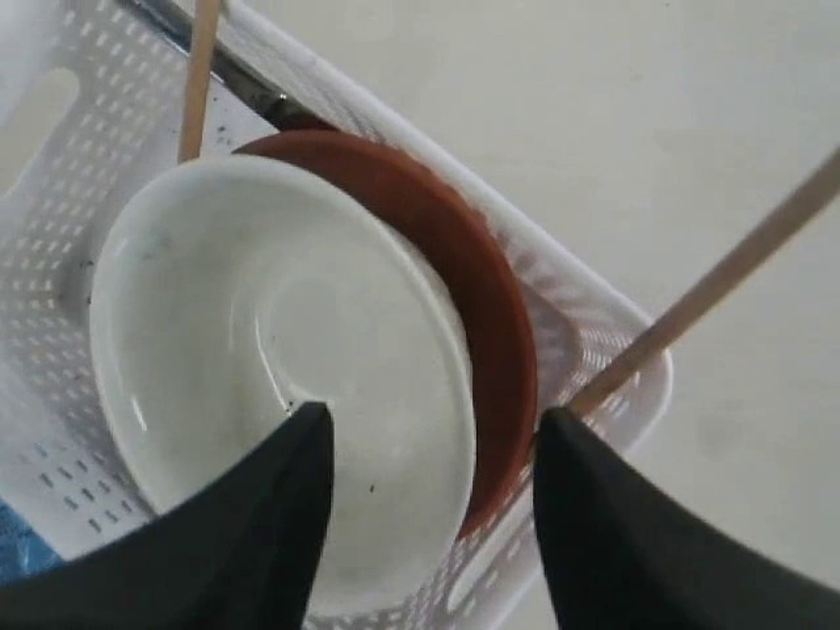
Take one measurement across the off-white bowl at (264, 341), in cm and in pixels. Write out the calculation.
Real span ≈ 12.3 cm
Edge pixels: (103, 249), (466, 504)
Span in the image = sqrt((466 - 103)^2 + (504 - 249)^2) = 444 px
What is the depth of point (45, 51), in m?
0.21
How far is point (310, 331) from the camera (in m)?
0.22
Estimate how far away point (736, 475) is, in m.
0.24
